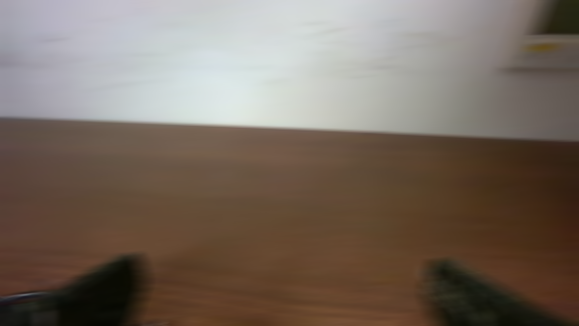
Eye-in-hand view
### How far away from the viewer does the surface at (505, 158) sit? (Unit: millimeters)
523 mm

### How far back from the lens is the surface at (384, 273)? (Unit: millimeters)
304 mm

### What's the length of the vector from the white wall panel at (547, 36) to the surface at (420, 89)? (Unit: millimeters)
210 mm

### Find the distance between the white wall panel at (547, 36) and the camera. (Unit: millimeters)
494 mm

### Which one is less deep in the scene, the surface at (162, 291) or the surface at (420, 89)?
the surface at (162, 291)

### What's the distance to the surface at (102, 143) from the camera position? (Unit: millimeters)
565 mm

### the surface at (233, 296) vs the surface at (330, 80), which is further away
the surface at (330, 80)

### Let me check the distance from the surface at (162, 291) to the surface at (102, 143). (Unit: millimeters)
400 mm

